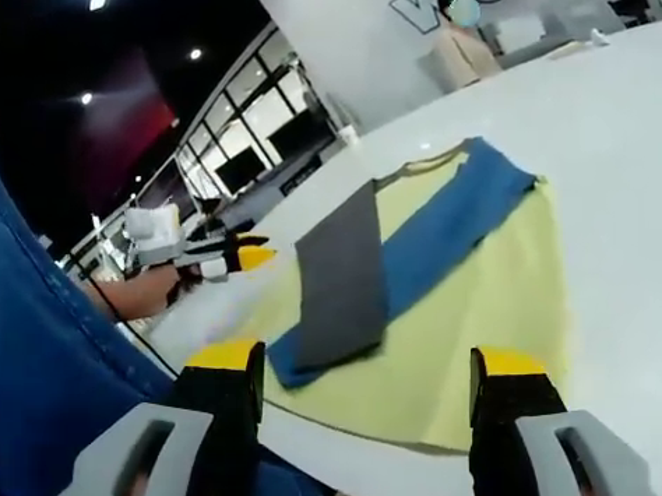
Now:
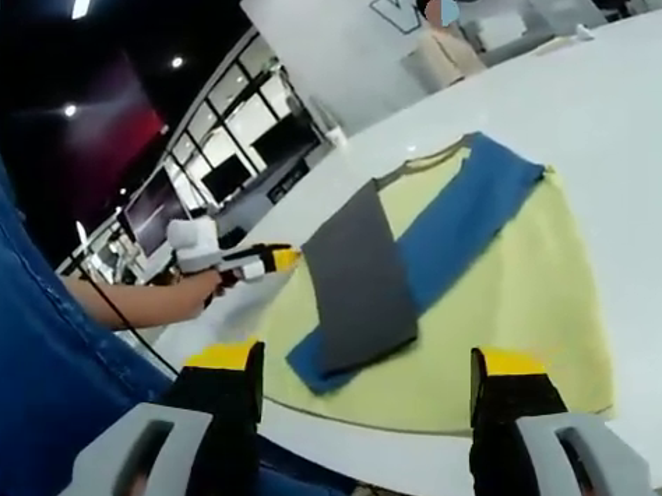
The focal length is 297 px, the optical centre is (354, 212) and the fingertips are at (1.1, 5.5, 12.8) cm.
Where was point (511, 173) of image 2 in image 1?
[502, 182]
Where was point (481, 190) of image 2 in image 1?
[469, 198]
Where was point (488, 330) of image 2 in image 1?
[453, 342]
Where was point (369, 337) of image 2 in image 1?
[342, 337]
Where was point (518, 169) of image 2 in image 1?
[510, 178]
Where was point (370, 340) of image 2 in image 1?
[343, 340]
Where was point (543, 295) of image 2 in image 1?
[513, 311]
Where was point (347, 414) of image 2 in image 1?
[310, 411]
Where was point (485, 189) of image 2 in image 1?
[473, 197]
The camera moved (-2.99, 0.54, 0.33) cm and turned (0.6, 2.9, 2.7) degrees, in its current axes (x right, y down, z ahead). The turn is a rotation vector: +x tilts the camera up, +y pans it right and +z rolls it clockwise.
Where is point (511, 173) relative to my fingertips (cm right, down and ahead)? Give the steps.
In image 1: (502, 182)
Lens distortion: too large to triangulate
Depth by eye ~ 28.4 cm
Right of the camera ~ 16.8 cm
Down from the camera ~ -4.2 cm
Offset = (right, down, depth) - fingertips = (16.8, -4.2, 28.4) - (1.1, 5.5, 12.8) = (15.7, -9.7, 15.6) cm
Is that point where the fingertips would close? no
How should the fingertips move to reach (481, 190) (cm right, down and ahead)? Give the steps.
In image 1: (469, 198)
Lens distortion: small
Without the rotation = (469, 198) rotated by (-0.6, -2.9, -2.7) degrees = (451, 196)
Parallax in x = 451 - 481 = -30 px
Pixels from centre = 451 - 354 = 97 px
Depth = (focal length * move right - pixels from centre * move ahead) / parallax = (297 * (-2.99) - 97 * 0.33) / (-30) = (-888.03 - 32.01) / (-30) = -920.04 / (-30) = 30.7 cm
Right of the camera ~ 14.0 cm
Down from the camera ~ -2.4 cm
Offset = (right, down, depth) - fingertips = (14.0, -2.4, 30.7) - (1.1, 5.5, 12.8) = (12.9, -7.9, 17.9) cm
Is that point where the fingertips would close? no
